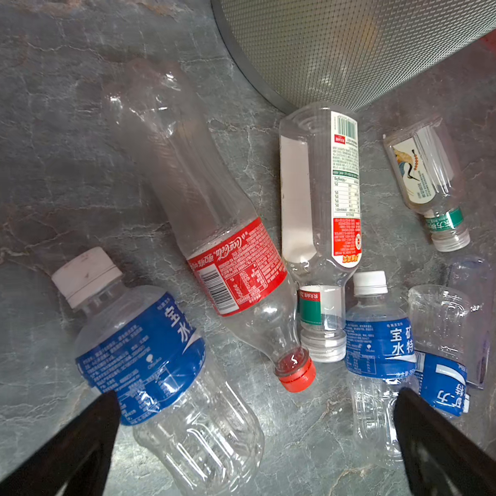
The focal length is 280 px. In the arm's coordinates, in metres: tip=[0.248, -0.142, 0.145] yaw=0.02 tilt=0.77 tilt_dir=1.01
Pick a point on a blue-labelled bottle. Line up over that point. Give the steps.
Blue-labelled bottle: pixel (142, 347)
Where the gripper would land: (190, 361)
Gap right in the picture: about -0.027 m
Gap up in the picture: about 0.010 m
Picture right, in the arm's axes = (cos(yaw), sin(yaw)) = (cos(0.02), sin(0.02)) = (1.000, 0.020)
Picture up, in the arm's axes = (-sin(yaw), cos(yaw)) = (-0.020, 1.000)
Move = gap right * picture right + gap up * picture up = -0.027 * (1.000, 0.020) + 0.010 * (-0.020, 1.000) = (-0.027, 0.009) m
Target = tip + move = (0.248, -0.142) + (-0.027, 0.009) = (0.221, -0.133) m
Distance to move = sqrt((-0.027)^2 + 0.009^2) = 0.028 m
Lined up to begin with (within 0.02 m)? 0.028 >= 0.02, so no
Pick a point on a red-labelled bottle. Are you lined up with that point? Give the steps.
Red-labelled bottle: pixel (235, 270)
Where the gripper would land: (190, 361)
Gap right in the picture: about 0.029 m
Gap up in the picture: about 0.049 m
Picture right, in the arm's axes = (cos(yaw), sin(yaw)) = (cos(0.02), sin(0.02)) = (1.000, 0.020)
Picture up, in the arm's axes = (-sin(yaw), cos(yaw)) = (-0.020, 1.000)
Move = gap right * picture right + gap up * picture up = 0.029 * (1.000, 0.020) + 0.049 * (-0.020, 1.000) = (0.028, 0.050) m
Target = tip + move = (0.248, -0.142) + (0.028, 0.050) = (0.276, -0.092) m
Distance to move = sqrt(0.028^2 + 0.050^2) = 0.057 m
Lined up (within 0.02 m)? 0.057 >= 0.02, so no
